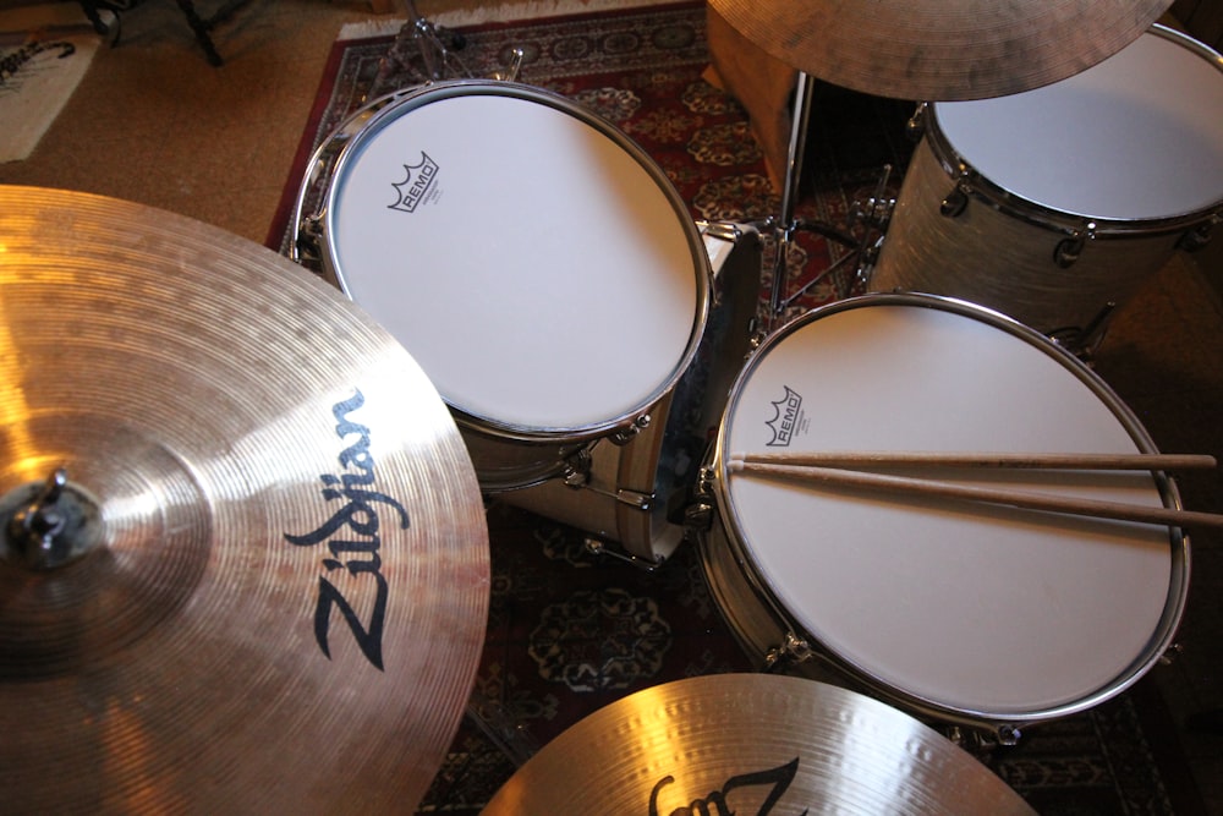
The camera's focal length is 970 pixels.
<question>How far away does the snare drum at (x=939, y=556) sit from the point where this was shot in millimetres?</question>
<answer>692mm</answer>
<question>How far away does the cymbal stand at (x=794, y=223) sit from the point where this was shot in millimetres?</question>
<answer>1090mm</answer>
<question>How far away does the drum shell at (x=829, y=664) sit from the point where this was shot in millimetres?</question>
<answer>661mm</answer>
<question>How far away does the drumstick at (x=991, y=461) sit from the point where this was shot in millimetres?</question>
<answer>713mm</answer>
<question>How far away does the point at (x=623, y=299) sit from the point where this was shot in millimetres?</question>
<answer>796mm</answer>
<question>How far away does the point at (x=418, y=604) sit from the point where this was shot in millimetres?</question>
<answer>556mm</answer>
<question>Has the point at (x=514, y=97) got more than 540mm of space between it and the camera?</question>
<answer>yep</answer>
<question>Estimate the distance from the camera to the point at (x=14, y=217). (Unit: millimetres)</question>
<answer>539mm</answer>
